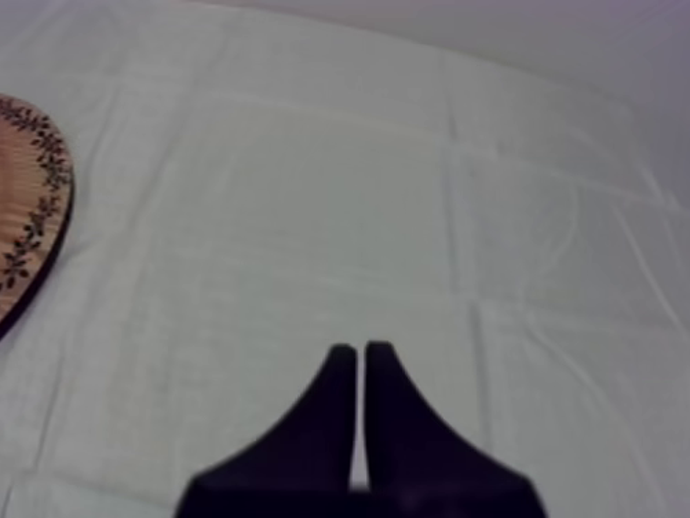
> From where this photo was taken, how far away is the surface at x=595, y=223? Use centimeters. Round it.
43 centimetres
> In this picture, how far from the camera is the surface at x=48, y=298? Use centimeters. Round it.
30 centimetres
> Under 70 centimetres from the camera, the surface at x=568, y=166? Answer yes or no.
Yes
